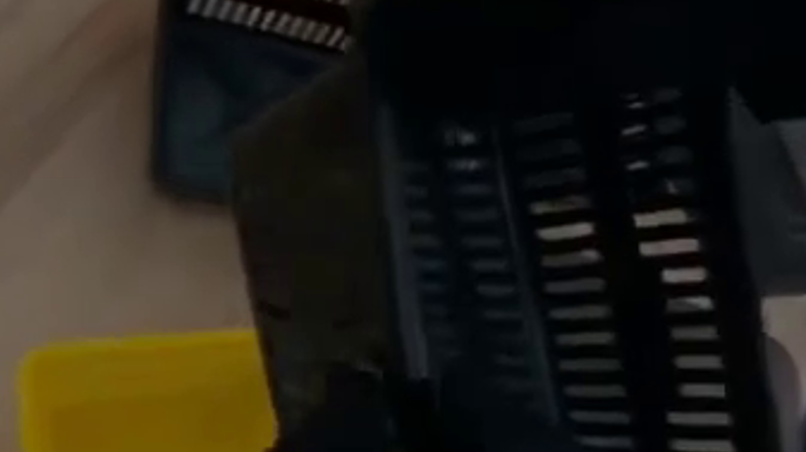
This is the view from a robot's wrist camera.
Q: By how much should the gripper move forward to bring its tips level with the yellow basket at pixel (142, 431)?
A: ~17.1 cm
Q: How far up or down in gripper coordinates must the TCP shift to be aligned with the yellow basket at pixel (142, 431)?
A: 10.9 cm down
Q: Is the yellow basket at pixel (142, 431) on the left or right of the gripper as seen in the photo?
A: Left
